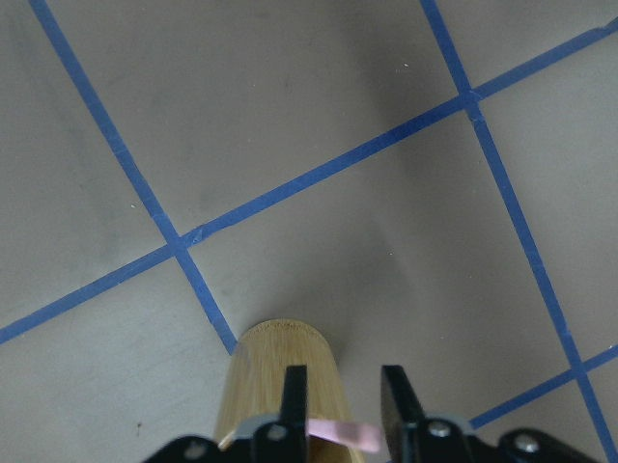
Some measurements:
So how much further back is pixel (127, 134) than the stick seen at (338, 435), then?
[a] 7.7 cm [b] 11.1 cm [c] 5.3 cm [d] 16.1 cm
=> [d] 16.1 cm
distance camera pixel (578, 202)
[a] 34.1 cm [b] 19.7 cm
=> [a] 34.1 cm
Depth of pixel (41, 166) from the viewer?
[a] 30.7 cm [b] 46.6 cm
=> [a] 30.7 cm
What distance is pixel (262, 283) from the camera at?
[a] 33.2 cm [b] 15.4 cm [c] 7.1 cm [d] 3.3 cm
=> [a] 33.2 cm
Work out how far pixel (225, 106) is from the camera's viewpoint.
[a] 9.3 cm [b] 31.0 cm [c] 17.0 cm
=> [b] 31.0 cm
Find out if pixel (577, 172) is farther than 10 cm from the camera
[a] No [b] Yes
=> [b] Yes
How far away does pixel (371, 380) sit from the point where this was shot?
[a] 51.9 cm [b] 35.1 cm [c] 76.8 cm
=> [b] 35.1 cm
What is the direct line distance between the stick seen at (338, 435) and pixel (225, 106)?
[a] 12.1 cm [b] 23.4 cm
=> [b] 23.4 cm
